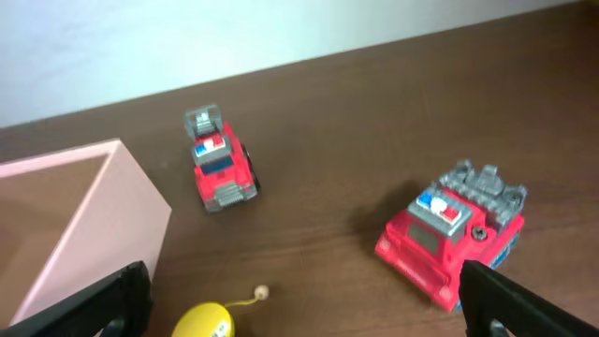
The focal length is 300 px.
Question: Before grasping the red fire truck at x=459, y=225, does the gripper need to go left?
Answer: no

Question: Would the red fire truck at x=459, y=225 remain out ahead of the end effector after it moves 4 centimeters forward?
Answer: yes

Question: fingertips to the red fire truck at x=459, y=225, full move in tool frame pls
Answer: right by 9.5 centimeters, down by 3.4 centimeters, forward by 7.7 centimeters

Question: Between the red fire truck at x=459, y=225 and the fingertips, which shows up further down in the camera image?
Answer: the fingertips

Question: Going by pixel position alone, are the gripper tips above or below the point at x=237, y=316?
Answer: above

